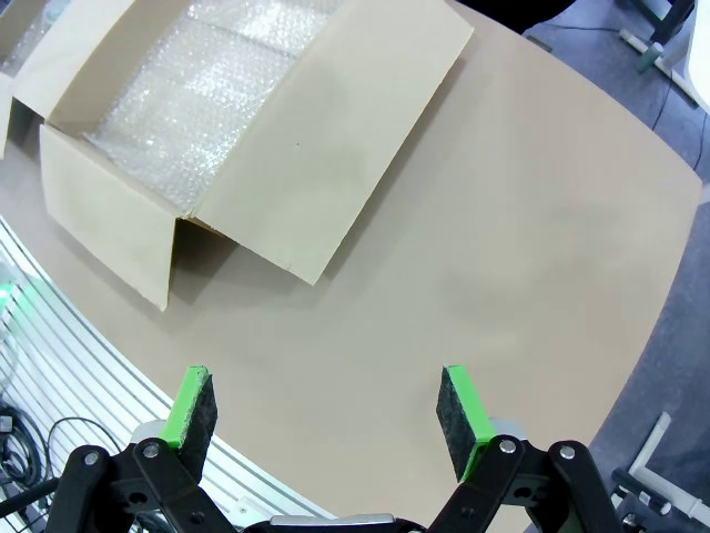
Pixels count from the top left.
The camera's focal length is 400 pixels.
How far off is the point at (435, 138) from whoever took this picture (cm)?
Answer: Depth: 41.2cm.
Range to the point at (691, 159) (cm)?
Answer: That's 124.9cm.
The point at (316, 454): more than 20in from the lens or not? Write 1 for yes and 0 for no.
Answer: 0
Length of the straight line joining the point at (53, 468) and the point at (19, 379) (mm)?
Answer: They're about 188mm apart.
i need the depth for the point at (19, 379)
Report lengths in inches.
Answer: I'd estimate 22.6in.
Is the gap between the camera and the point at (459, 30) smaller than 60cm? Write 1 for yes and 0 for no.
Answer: 1
